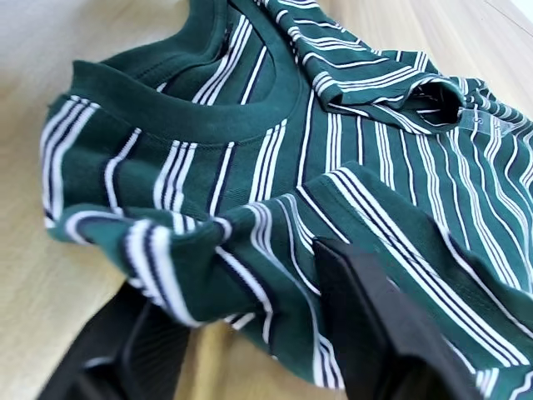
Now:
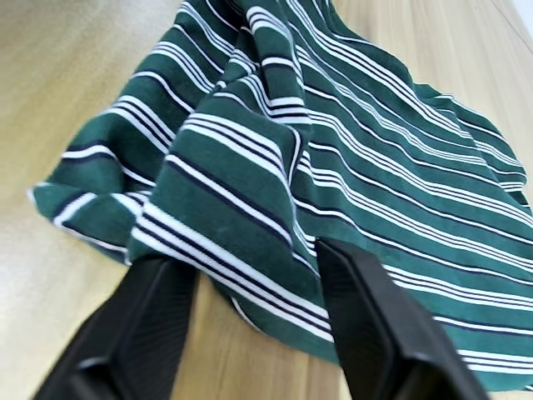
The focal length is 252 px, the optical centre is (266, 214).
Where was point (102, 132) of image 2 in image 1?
moved
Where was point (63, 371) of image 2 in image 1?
on the gripper
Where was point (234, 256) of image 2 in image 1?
moved
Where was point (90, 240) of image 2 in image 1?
moved
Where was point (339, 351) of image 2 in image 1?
on the gripper
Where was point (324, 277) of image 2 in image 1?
on the gripper
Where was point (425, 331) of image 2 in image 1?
on the gripper
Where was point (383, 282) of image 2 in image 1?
on the gripper
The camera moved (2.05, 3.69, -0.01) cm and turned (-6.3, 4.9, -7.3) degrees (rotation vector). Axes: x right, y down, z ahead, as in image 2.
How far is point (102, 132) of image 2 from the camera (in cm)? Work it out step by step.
In image 1: it moved, so can't triangulate
Estimated depth ≈ 9.5 cm
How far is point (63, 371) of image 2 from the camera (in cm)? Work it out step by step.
In image 1: it moves with the camera, so can't triangulate
Estimated depth ≈ 4.7 cm
